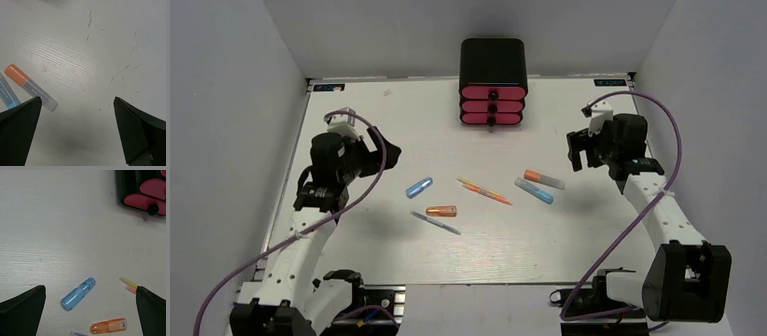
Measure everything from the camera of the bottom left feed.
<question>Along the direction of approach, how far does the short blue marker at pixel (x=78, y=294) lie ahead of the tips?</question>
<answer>Roughly 8.9 cm.</answer>
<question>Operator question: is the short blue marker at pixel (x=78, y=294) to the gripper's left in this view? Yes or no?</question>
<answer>Yes.</answer>
